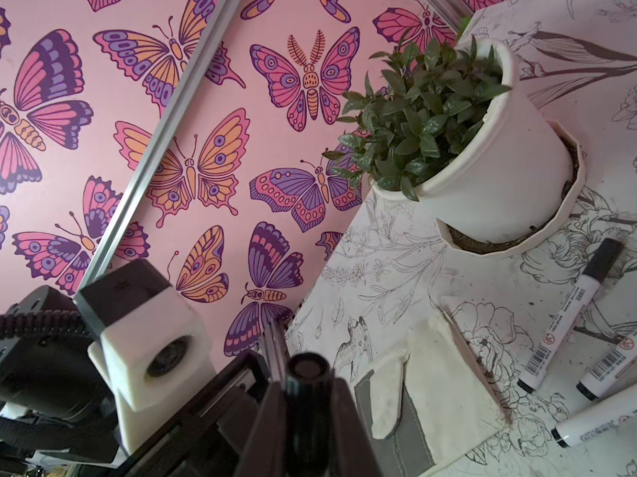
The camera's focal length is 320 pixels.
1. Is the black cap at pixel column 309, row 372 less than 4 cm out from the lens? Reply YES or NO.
NO
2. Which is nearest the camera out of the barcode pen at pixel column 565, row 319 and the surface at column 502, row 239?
the barcode pen at pixel column 565, row 319
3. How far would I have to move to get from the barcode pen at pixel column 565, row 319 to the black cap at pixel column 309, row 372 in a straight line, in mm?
284 mm
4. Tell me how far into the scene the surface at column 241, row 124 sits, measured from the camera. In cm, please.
60.6 cm
